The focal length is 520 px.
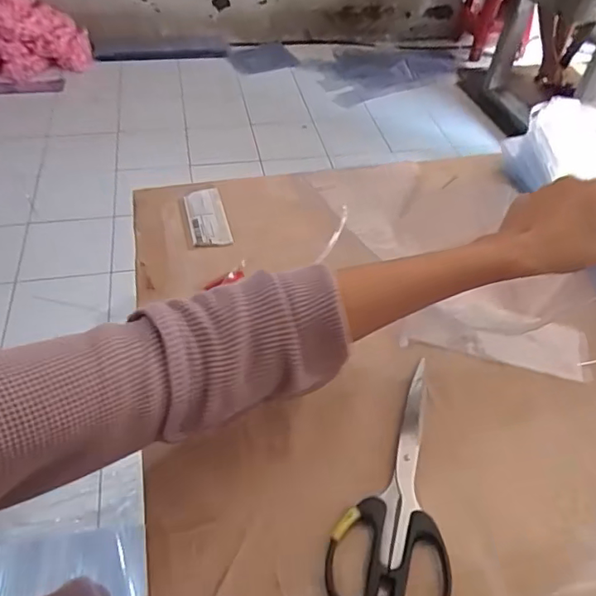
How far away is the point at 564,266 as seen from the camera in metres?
0.36

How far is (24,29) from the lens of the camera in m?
2.23

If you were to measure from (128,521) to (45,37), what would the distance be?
2.16 meters

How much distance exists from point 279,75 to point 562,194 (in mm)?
2586

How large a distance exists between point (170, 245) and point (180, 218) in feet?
0.12

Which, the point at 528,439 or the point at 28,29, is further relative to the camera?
the point at 28,29

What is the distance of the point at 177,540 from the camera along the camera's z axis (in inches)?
12.78

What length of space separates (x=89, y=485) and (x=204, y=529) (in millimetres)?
977

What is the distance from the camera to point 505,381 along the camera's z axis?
16.48 inches

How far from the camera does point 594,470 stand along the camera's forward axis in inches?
14.20

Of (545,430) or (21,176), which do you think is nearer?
(545,430)

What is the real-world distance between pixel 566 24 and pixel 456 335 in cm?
254.7

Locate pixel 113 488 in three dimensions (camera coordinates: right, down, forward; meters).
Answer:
(-0.429, 0.444, 1.195)

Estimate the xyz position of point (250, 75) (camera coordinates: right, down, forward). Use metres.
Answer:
(-0.250, -1.166, 2.710)

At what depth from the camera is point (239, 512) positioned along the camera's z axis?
13.23 inches

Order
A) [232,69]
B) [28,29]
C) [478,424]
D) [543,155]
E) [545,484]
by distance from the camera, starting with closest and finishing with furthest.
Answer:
[545,484] < [478,424] < [543,155] < [28,29] < [232,69]

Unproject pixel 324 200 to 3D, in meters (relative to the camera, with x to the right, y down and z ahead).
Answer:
(0.028, -0.105, 0.559)

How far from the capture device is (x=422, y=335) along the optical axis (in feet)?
1.45

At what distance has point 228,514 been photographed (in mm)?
335

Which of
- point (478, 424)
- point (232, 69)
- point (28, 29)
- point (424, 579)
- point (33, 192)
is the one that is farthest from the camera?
point (232, 69)

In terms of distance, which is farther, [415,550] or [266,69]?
[266,69]

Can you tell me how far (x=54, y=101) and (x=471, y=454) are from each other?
2.37 meters

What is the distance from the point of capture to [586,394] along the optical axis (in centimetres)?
40.7
